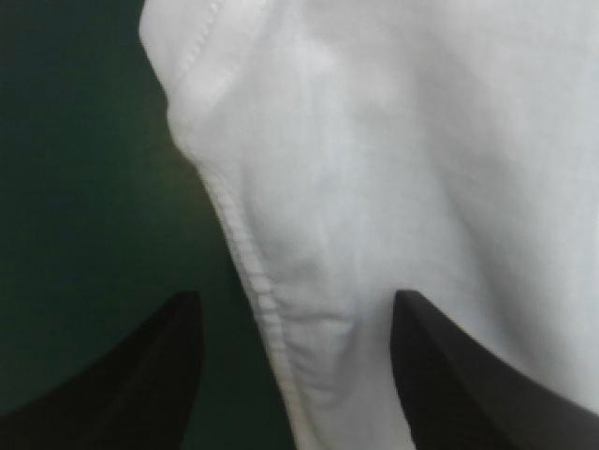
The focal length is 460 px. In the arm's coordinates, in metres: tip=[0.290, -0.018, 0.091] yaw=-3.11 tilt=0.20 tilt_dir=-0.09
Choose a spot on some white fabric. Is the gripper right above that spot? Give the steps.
White fabric: pixel (381, 147)
Where the gripper would land: (304, 314)
Error right in the image: about 0.018 m
Error up in the image: about 0.044 m
Image right, in the arm's axes = (cos(yaw), sin(yaw)) = (cos(-3.11), sin(-3.11)) = (-1.000, -0.032)
Image up, in the arm's axes = (-sin(yaw), cos(yaw)) = (0.032, -1.000)
Move = error right * image right + error up * image up = 0.018 * (-1.000, -0.032) + 0.044 * (0.032, -1.000) = (-0.017, -0.045) m
Target = tip + move = (0.290, -0.018) + (-0.017, -0.045) = (0.273, -0.063) m
Distance to move = sqrt((-0.017)^2 + (-0.045)^2) = 0.048 m
Lined up (within 0.02 m)? 0.048 >= 0.02, so no
